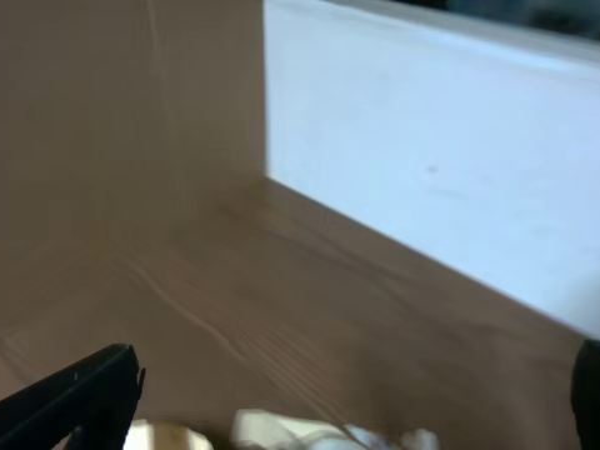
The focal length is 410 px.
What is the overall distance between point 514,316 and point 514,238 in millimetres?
125

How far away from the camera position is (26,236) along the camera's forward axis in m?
0.558

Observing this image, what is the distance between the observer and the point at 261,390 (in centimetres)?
51.6

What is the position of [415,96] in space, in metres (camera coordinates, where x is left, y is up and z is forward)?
(-0.172, 0.190, 0.591)

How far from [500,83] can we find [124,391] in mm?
554

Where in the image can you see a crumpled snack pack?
[303,434]

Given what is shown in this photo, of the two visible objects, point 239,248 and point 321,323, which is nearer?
point 321,323

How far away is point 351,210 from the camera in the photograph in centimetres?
78.7

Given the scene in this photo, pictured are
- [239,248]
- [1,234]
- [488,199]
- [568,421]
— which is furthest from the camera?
[239,248]

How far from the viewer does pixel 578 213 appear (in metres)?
0.510

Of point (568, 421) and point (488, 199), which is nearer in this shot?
point (568, 421)

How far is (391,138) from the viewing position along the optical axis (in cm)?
64.8

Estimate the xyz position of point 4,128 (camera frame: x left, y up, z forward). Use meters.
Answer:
(0.335, 0.110, 0.486)

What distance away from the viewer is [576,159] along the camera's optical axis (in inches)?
19.10

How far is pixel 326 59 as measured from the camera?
0.663m

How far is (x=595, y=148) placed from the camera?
0.466 m

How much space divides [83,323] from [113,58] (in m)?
0.365

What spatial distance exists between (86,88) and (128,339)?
33.5 cm
